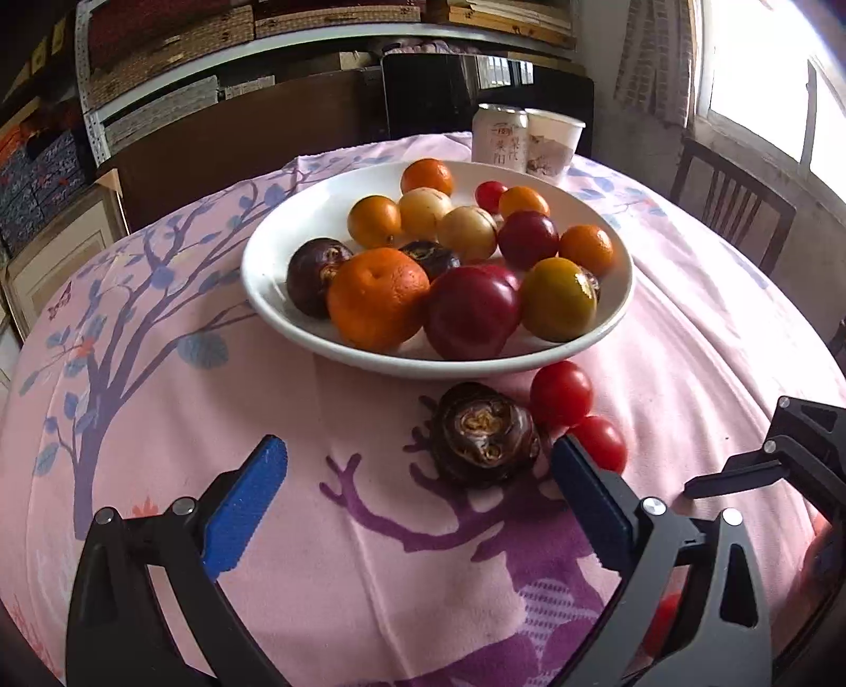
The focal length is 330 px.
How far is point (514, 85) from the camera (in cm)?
158.5
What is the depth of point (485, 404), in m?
0.12
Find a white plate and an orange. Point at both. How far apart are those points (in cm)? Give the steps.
White plate: at (312, 213), depth ≈ 23.7 cm
Orange: at (380, 289), depth ≈ 13.2 cm
Difference in the image plane ≈ 11.0 cm
Depth difference = 23.7 − 13.2 = 10.5 cm
Total distance = √(difference in the image plane² + depth difference²) = √(11.0² + 10.5²) = 15.2 cm
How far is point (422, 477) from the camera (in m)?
0.12
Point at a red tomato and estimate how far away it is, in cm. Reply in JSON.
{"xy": [595, 433], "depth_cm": 10.7}
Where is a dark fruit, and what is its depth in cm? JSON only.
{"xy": [312, 268], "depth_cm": 15.1}
